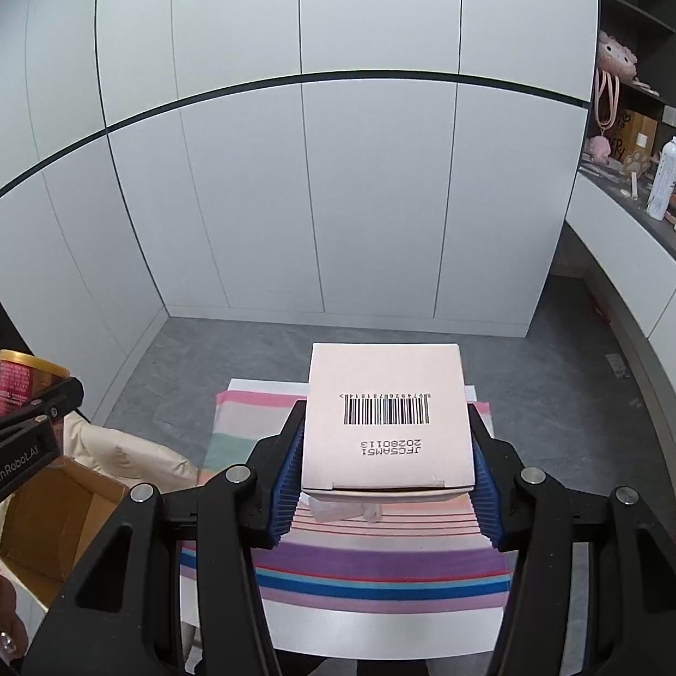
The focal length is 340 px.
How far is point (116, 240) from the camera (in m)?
1.094
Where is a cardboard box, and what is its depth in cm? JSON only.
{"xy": [632, 124], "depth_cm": 93.6}
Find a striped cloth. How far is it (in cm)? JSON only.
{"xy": [426, 556], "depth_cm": 44.7}
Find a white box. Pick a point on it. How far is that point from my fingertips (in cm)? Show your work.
Where the fingertips would meet: pixel (383, 418), depth: about 12.9 cm
White box: pixel (387, 428), depth: about 9.4 cm
Forward = object depth - fingertip depth = 9.4 - 12.9 = -3.5 cm
Right of the fingertips: about 0.1 cm
Down from the fingertips: about -0.7 cm
Straight-line distance = sqrt(forward^2 + right^2 + down^2) = sqrt((-3.5)^2 + 0.1^2 + (-0.7)^2) = 3.6 cm
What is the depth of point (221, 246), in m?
1.242
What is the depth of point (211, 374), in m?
1.283
